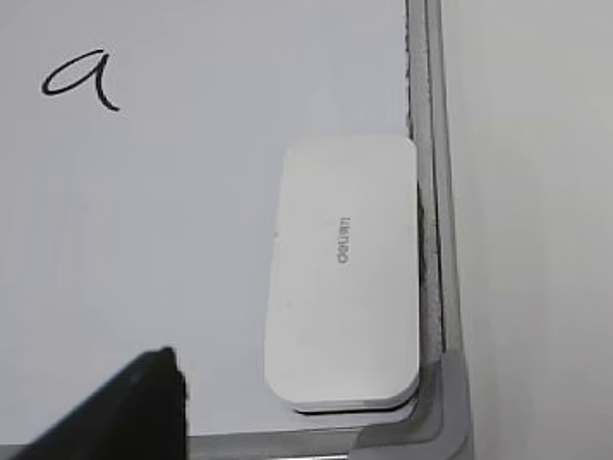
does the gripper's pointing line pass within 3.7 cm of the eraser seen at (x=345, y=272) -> no
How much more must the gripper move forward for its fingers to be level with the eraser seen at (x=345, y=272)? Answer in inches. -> roughly 8.4 in
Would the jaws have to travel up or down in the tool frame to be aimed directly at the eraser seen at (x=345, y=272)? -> down
